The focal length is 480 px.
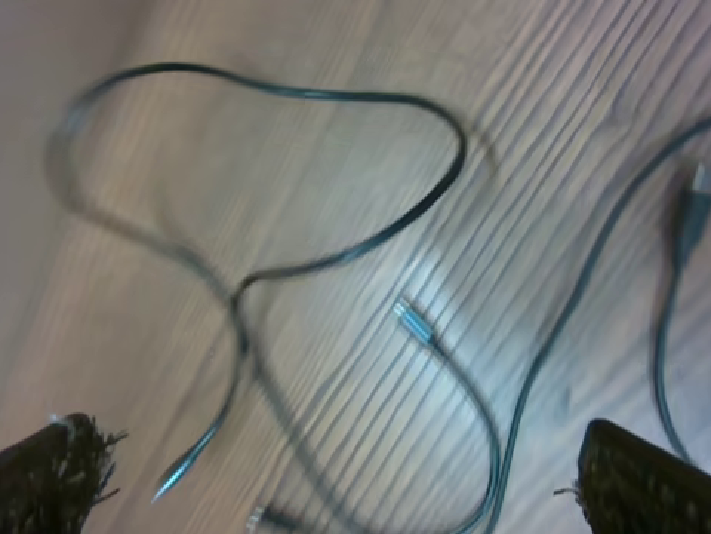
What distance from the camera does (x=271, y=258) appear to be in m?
0.33

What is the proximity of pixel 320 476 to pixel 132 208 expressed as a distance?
0.25m

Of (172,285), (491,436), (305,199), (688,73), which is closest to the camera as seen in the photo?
(688,73)

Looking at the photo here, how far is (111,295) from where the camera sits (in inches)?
15.32

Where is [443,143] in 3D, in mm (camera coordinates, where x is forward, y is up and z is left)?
(289, 74, -53)

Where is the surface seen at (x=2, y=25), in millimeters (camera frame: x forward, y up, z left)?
(284, 146, 214)

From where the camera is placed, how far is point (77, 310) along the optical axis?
0.40 meters

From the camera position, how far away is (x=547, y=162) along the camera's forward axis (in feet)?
0.88

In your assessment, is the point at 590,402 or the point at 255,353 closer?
the point at 590,402

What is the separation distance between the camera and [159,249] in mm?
369

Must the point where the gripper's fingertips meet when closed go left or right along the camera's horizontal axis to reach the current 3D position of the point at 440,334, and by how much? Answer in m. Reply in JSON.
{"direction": "right", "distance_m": 0.054}

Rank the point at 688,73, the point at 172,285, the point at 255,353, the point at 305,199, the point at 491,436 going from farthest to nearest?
the point at 172,285 > the point at 255,353 > the point at 305,199 > the point at 491,436 > the point at 688,73

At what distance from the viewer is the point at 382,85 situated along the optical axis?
29.9 centimetres

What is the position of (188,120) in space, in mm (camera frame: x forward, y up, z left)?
(352, 108, 123)

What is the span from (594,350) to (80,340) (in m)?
0.39

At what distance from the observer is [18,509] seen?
68 mm

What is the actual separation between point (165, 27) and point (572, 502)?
16.50 inches

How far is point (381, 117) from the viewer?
30.1cm

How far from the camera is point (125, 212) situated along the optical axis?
37.9 cm

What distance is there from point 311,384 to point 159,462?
0.16 meters

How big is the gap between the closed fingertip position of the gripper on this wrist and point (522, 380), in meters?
0.21

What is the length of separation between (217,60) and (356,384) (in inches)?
9.74

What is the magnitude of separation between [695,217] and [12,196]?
44.0 centimetres

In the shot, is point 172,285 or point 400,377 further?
point 172,285

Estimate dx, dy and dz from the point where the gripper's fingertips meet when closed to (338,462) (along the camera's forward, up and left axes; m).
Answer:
(0.231, -0.098, 0.010)

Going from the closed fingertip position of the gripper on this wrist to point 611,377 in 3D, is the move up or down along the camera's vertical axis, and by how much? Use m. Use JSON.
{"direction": "down", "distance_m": 0.026}

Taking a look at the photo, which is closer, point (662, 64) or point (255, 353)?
point (662, 64)
